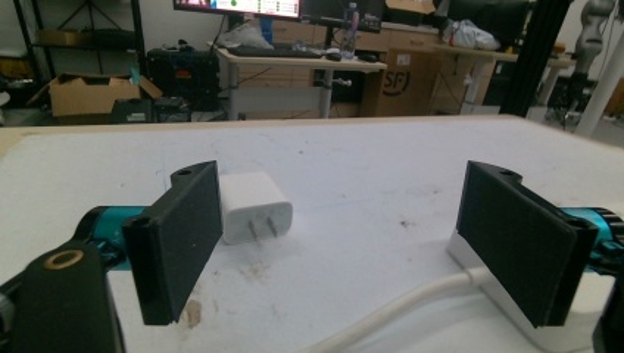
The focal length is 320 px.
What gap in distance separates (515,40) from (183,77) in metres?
2.41

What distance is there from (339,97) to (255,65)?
153.7cm

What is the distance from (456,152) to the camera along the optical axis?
42.2cm

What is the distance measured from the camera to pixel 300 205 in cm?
26.7

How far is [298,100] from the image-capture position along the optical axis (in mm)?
2009

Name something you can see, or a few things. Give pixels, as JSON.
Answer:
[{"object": "cable", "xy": [411, 303]}]

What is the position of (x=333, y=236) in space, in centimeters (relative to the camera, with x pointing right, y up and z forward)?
(1.5, -4.3, 23.3)

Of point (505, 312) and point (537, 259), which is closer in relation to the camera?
point (537, 259)

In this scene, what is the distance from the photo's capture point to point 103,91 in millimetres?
2051

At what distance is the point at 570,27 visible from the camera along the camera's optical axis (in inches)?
98.84

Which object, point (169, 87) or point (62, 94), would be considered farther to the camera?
point (169, 87)

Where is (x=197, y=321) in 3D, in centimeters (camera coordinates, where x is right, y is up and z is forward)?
(-5.7, -7.2, 15.9)

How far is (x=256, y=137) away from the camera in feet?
1.30

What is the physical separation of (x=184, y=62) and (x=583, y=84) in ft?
10.37

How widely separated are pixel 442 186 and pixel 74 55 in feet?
10.07

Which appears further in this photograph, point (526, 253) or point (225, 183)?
point (225, 183)

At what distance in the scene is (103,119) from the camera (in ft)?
6.95

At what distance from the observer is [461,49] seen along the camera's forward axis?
2.15 meters
